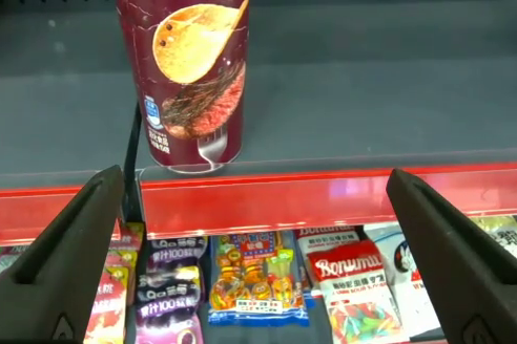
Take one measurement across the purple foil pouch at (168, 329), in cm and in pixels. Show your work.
Real span ≈ 9.6 cm
Opposite edges: (137, 334), (199, 326)
Span in pixels = √((199 - 137)² + (334 - 326)²) = 63 px
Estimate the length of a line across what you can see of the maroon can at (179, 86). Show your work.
Real span ≈ 5.6 cm
Opposite edges: (136, 86), (243, 86)
Span in pixels = 243 - 136 = 107 px
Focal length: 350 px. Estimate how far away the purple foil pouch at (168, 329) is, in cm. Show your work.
Distance from the camera = focal length × real span / span in pixels = 350 × 9.6 / 63 = 53.3 cm
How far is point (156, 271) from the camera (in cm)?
58.8
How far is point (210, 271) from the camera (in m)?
0.59
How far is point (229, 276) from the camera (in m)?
0.57
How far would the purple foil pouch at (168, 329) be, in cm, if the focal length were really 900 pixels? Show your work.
Distance from the camera = focal length × real span / span in pixels = 900 × 9.6 / 63 = 137.1 cm
